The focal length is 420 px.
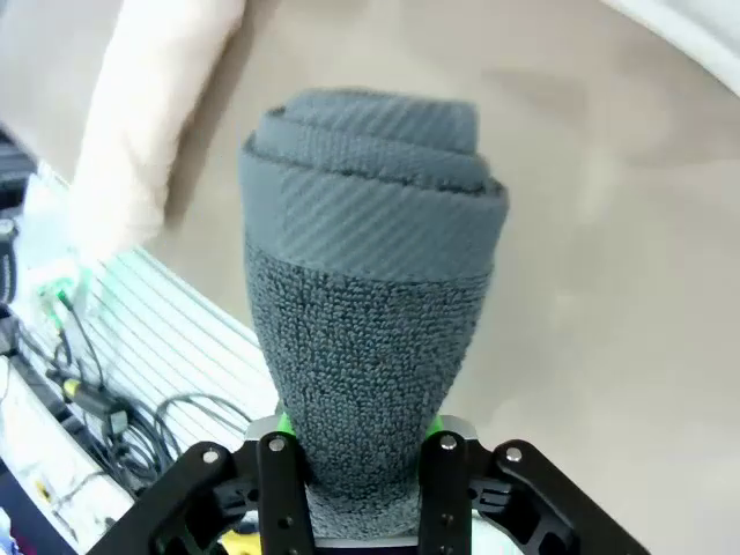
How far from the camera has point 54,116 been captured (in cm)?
31.7

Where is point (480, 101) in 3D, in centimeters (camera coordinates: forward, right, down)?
(21.7, 6.2, -10.5)

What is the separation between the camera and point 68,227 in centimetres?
25.2

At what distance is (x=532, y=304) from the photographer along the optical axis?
23.9cm

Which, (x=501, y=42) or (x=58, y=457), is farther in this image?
(x=58, y=457)

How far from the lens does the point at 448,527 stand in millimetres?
80

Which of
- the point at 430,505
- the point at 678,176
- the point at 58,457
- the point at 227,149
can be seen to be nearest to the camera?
the point at 430,505

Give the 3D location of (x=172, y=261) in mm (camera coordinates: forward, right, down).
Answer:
(307, -157, -20)

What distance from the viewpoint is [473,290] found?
0.09m

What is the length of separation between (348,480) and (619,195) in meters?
0.21

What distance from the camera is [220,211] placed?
28.3cm

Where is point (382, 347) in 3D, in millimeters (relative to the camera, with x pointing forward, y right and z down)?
(87, 2, 13)

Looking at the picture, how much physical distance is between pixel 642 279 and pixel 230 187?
0.900ft

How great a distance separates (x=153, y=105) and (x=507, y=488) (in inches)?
10.28

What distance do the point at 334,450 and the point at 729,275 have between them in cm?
25.6

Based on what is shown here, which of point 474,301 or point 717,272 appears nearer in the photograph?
point 474,301

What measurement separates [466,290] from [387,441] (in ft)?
0.14

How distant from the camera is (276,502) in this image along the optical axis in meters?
0.08

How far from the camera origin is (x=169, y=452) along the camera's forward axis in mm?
585

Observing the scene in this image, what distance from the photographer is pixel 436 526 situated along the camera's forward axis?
0.08 metres

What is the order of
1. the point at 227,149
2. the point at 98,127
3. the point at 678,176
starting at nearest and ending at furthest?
the point at 678,176
the point at 98,127
the point at 227,149

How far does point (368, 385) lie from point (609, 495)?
28.1 centimetres
